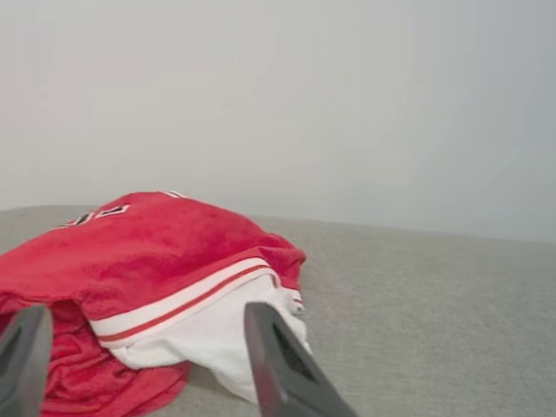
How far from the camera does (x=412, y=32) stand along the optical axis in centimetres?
57.8

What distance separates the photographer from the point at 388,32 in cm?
57.6

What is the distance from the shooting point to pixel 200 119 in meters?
0.60

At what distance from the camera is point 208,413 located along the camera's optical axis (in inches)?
10.05

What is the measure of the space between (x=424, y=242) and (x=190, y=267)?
243mm

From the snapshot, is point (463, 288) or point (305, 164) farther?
point (305, 164)

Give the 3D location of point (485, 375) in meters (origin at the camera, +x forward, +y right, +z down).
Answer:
(0.309, 0.116, 0.097)

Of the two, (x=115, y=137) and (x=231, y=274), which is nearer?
(x=231, y=274)

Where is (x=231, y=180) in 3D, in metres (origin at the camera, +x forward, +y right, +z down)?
(0.635, -0.060, -0.036)

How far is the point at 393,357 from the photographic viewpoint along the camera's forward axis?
313 millimetres

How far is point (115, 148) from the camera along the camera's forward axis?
0.60m

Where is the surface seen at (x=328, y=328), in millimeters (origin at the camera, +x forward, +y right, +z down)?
(330, 31, 78)

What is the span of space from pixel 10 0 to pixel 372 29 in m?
0.41

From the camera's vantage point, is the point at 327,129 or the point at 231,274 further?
the point at 327,129

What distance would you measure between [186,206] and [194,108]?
30.7cm

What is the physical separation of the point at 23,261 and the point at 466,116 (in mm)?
526

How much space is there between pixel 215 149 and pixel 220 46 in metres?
0.12

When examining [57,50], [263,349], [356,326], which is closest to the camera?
[263,349]

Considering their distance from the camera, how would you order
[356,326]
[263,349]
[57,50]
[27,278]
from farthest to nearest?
[57,50], [356,326], [27,278], [263,349]

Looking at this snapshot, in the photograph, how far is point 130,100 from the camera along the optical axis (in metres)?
0.58

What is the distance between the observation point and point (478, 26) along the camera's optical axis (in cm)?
58.0

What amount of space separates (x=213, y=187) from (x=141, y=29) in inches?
8.32

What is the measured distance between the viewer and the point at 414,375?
30.1 centimetres
